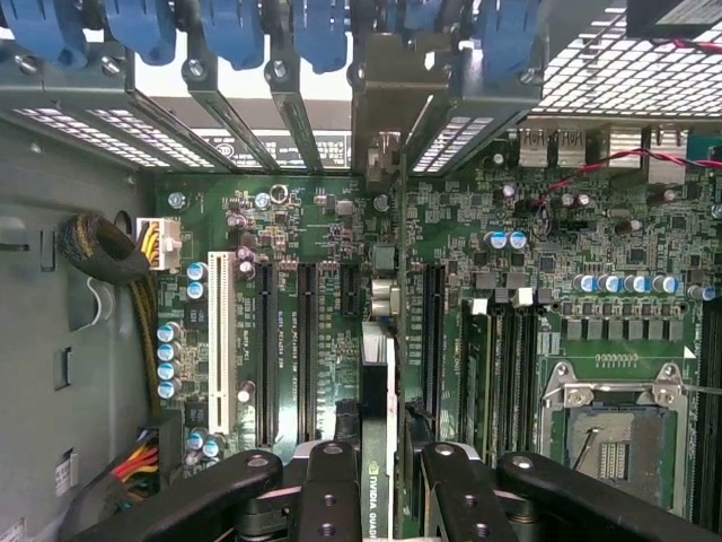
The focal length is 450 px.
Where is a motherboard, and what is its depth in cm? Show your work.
Position in the image: (545, 324)
Edges: (159, 316), (701, 344)
Size in the image = √((701 - 159)² + (344 - 316)²) = 543 px
True size ≈ 27.3 cm
Depth = focal length × true size / size in the image = 450 × 27.3 / 543 = 22.6 cm
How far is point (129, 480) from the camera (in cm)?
18.4
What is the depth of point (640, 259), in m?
0.22
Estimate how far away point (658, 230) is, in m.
0.22
